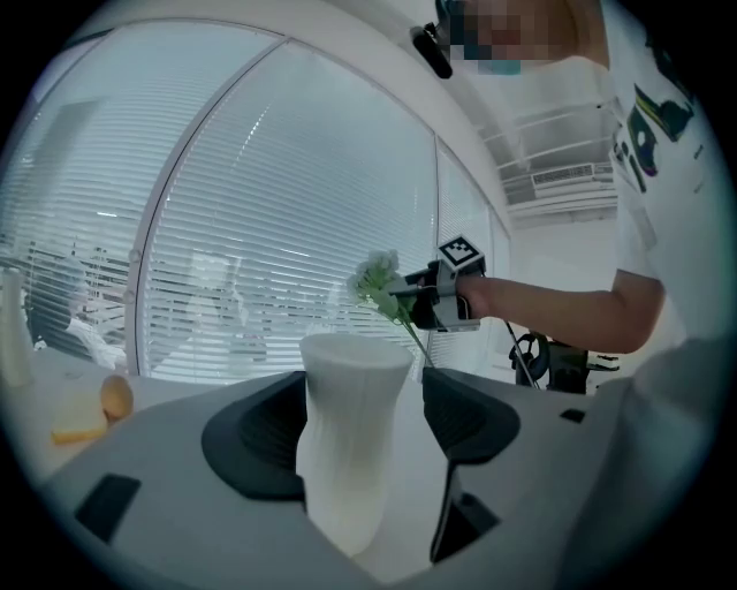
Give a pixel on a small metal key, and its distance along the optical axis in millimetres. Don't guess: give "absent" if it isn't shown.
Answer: absent
